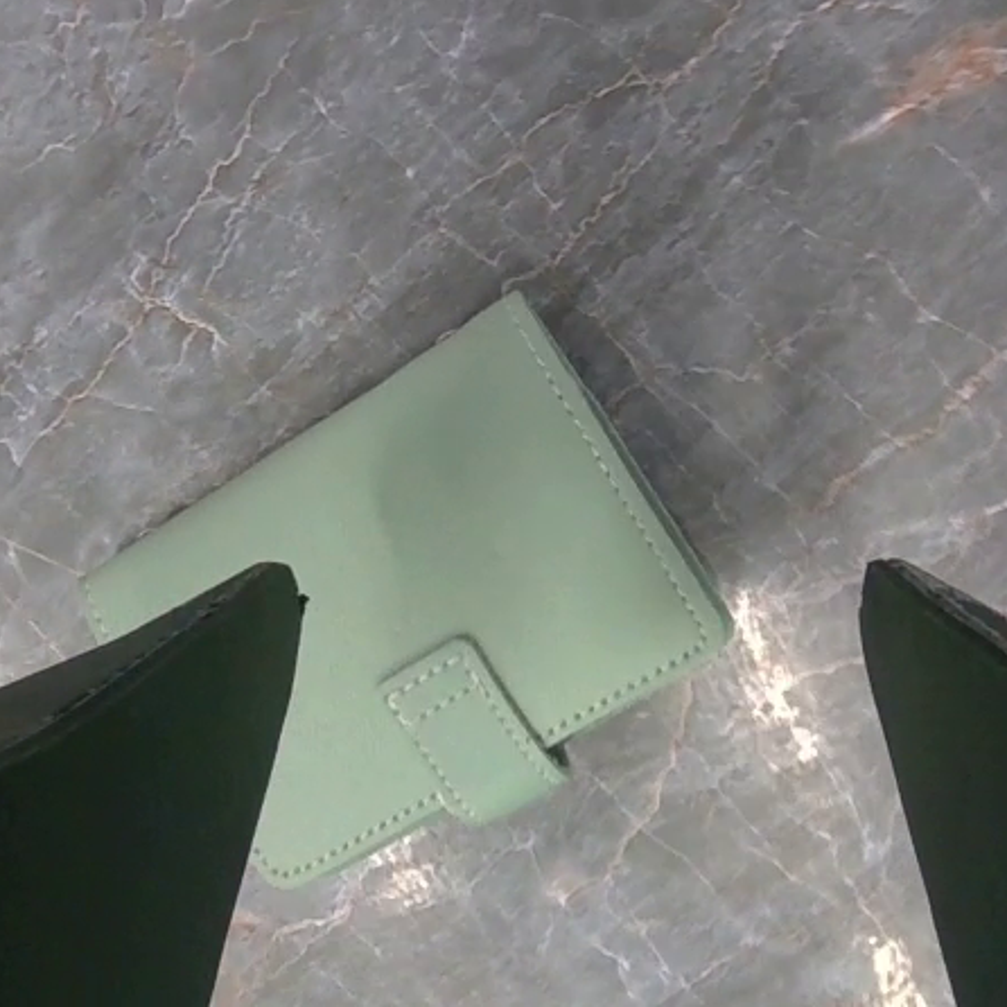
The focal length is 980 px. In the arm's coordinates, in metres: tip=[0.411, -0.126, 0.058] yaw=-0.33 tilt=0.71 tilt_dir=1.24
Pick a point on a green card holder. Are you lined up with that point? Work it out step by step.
Green card holder: at (515, 606)
Where the gripper would land if it went straight down: (581, 534)
Offset right in the picture ≈ -0.012 m
Offset up in the picture ≈ -0.014 m
Picture right, in the arm's axes = (cos(yaw), sin(yaw)) = (cos(-0.33), sin(-0.33)) = (0.946, -0.324)
Picture up, in the arm's axes = (-sin(yaw), cos(yaw)) = (0.324, 0.946)
Move = offset right * picture right + offset up * picture up = -0.012 * (0.946, -0.324) + (-0.014) * (0.324, 0.946) = (-0.016, -0.009) m
Goal = tip + move = (0.411, -0.126) + (-0.016, -0.009) = (0.395, -0.135) m
Distance to move = sqrt((-0.016)^2 + (-0.009)^2) = 0.018 m
Lined up (within 0.02 m)? 0.018 < 0.02, so yes
